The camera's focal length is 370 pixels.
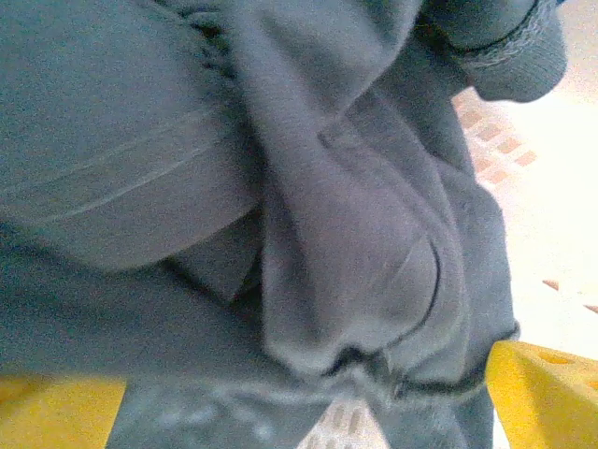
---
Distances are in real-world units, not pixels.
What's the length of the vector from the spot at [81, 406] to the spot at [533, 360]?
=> A straight line from the spot at [81, 406] to the spot at [533, 360] would be 0.098 metres long.
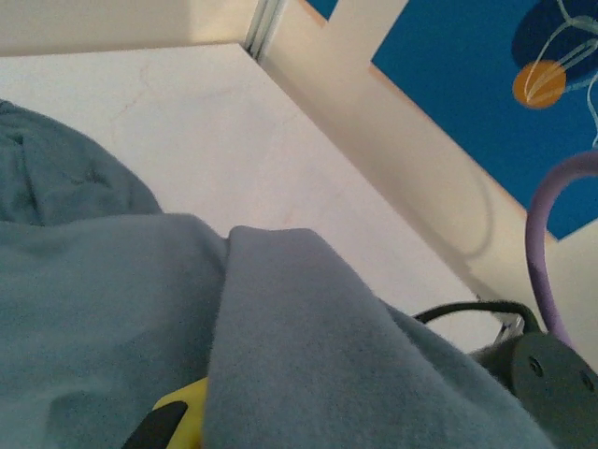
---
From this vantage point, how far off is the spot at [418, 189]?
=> The spot at [418, 189] sits 0.657 metres from the camera.
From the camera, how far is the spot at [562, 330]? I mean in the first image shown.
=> The scene depth at the spot at [562, 330] is 0.257 metres.
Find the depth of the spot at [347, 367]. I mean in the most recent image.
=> Relative to the camera, the spot at [347, 367] sits at a depth of 0.075 metres.
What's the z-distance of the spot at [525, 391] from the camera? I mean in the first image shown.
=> The spot at [525, 391] is at a depth of 0.080 metres.
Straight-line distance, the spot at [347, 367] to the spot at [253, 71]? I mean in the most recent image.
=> The distance separating the spot at [347, 367] and the spot at [253, 71] is roughly 0.699 metres.
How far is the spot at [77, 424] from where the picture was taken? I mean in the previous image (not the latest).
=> The camera sees the spot at [77, 424] at a depth of 0.077 metres.
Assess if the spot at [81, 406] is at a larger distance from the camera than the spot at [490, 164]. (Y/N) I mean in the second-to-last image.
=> N
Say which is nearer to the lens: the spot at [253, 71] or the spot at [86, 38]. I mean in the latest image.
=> Of the two, the spot at [253, 71] and the spot at [86, 38], the one nearest the camera is the spot at [86, 38].
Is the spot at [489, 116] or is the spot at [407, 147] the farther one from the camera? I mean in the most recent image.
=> Out of the spot at [489, 116] and the spot at [407, 147], the one further from the camera is the spot at [407, 147].
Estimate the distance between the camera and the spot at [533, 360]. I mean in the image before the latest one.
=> The range from the camera to the spot at [533, 360] is 0.078 metres.
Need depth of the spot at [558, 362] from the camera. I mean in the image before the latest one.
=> The distance between the camera and the spot at [558, 362] comes out to 0.077 metres.
